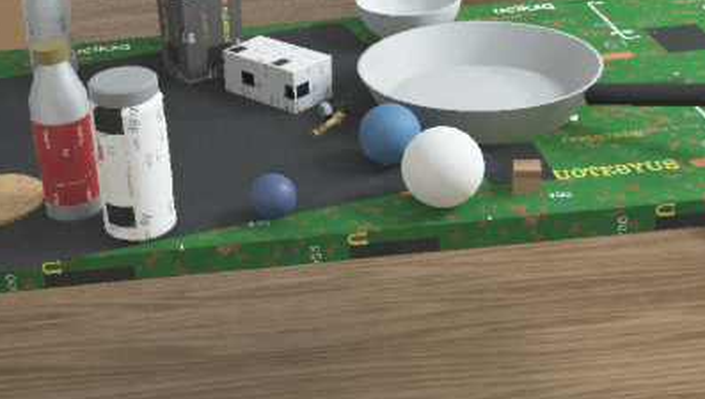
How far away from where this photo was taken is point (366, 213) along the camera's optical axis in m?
1.028

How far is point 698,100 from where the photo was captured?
3.563ft

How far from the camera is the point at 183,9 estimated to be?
1249 mm

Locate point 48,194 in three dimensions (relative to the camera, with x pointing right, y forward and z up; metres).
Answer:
(-0.269, 1.024, 0.004)

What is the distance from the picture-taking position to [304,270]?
2203 millimetres

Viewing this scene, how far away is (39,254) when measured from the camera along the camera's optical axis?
981 millimetres

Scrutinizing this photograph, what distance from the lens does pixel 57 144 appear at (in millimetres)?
995

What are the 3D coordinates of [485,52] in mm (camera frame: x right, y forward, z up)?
(144, 1303, 161)

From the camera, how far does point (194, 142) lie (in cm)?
116.6

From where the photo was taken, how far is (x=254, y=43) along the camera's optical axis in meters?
1.272

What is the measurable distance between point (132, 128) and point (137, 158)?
0.028 metres

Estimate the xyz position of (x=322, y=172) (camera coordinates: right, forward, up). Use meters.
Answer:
(-0.028, 1.098, 0.025)

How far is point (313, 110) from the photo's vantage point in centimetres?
122.3
